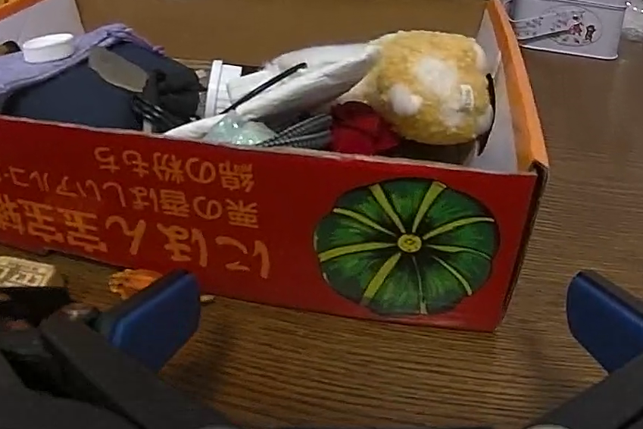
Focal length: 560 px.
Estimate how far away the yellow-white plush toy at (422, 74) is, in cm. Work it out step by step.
True size: about 5.3 cm
Edge pixels: (422, 31), (422, 142)
Apparent size = 142 - 31 = 111 px
Depth = focal length * true size / apparent size = 560 * 5.3 / 111 = 26.7 cm
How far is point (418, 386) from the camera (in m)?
0.176
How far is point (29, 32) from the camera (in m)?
0.337
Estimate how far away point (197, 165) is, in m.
0.172
